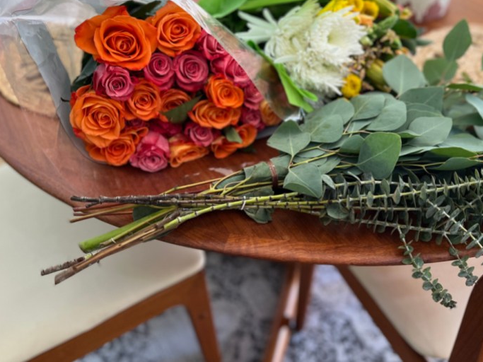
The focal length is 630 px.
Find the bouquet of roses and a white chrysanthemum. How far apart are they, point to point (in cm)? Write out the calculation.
Bouquet of roses: at (160, 90), depth: about 69.2 cm
White chrysanthemum: at (310, 43), depth: about 73.7 cm
Gap across the image: about 17.5 cm
Depth gap = 73.7 - 69.2 = 4.5 cm
Total distance = sqrt(gap across the image^2 + depth gap^2) = sqrt(17.5^2 + 4.5^2) = 18.1 cm
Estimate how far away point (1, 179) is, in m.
1.01
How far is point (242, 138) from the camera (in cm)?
74.4
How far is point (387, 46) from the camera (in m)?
0.80
